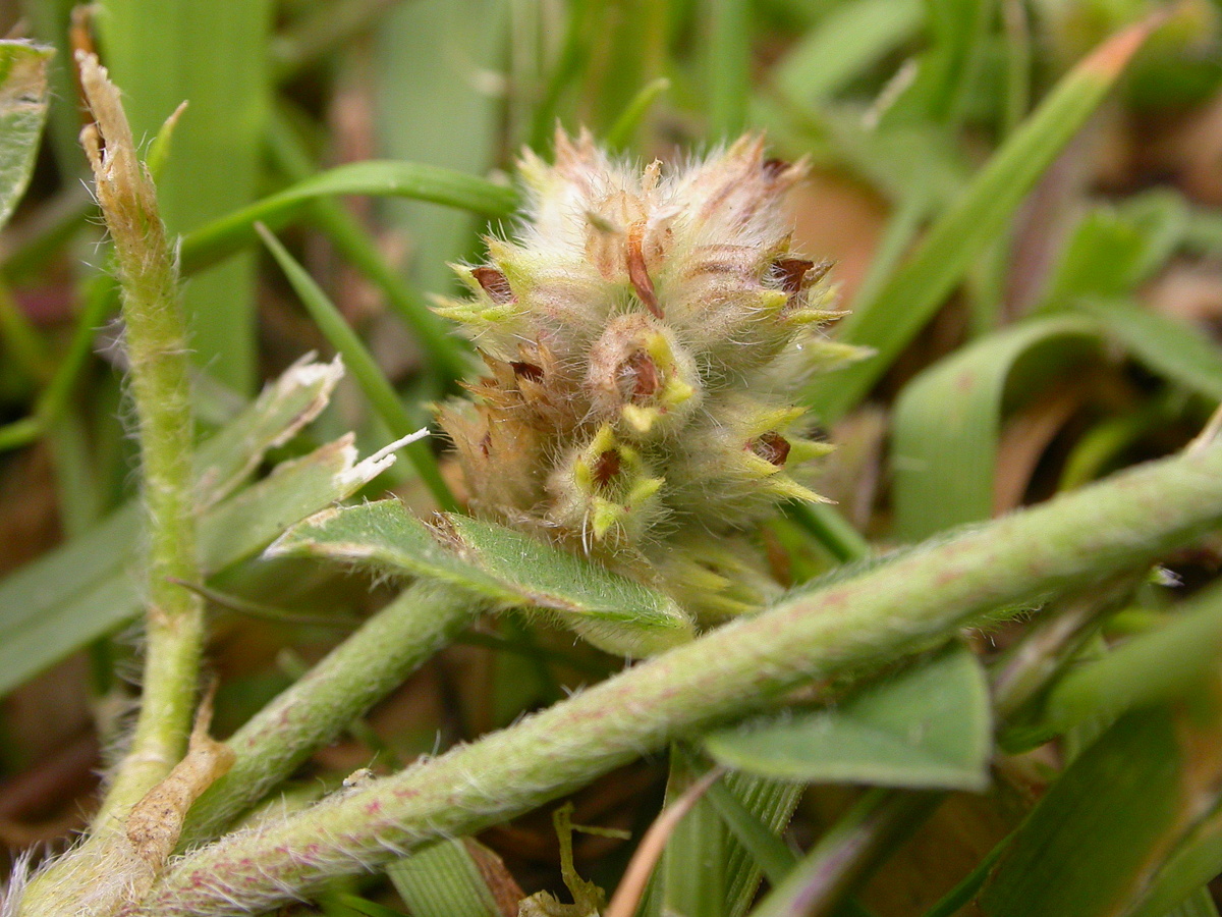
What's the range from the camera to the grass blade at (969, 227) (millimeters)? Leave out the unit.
54
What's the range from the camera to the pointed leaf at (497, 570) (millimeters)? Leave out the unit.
35
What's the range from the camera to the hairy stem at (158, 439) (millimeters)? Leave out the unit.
40
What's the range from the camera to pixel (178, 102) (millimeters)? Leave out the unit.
49
